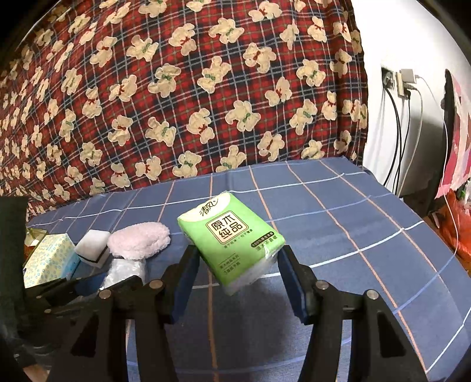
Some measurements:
Between the red plaid bear-print fabric at 182,88 and the green tissue pack at 232,238, the greater distance from the camera belongs to the red plaid bear-print fabric.
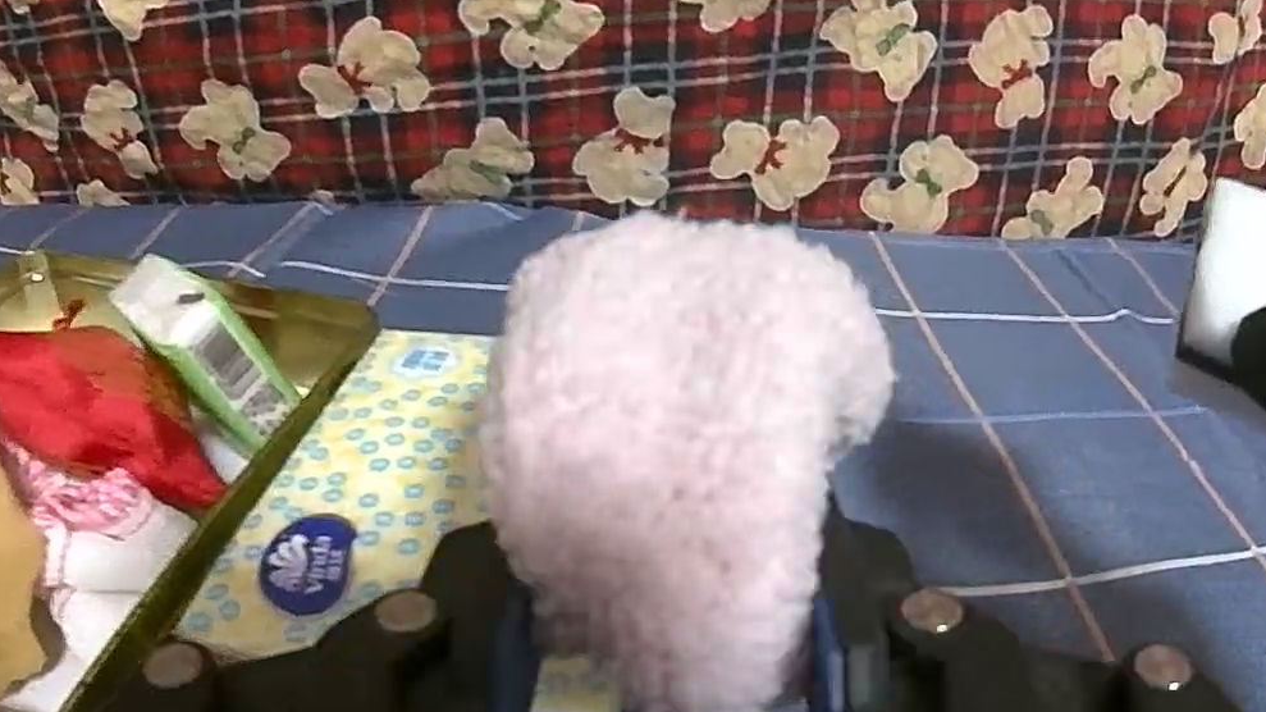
Between the pink puff at 679,453 and the gold tin at 270,453, the greater distance from the camera belongs to the gold tin.
